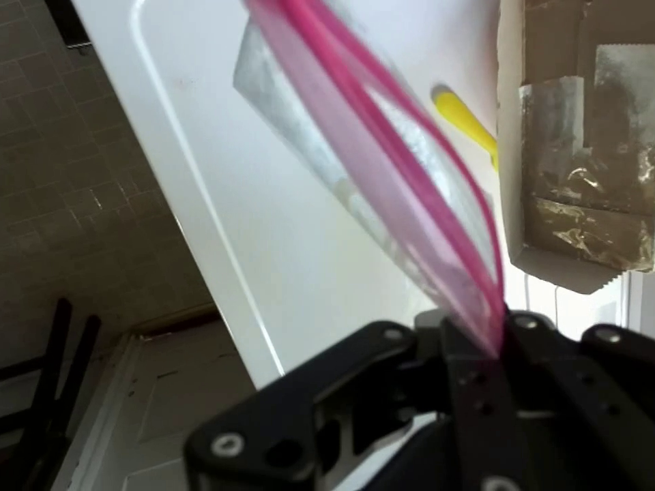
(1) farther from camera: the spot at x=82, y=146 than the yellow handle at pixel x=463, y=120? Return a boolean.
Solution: true
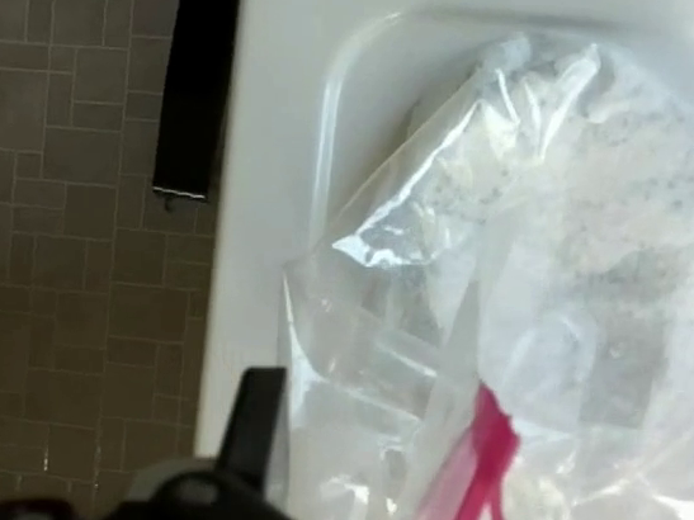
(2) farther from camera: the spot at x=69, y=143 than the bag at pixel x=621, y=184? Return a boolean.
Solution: true
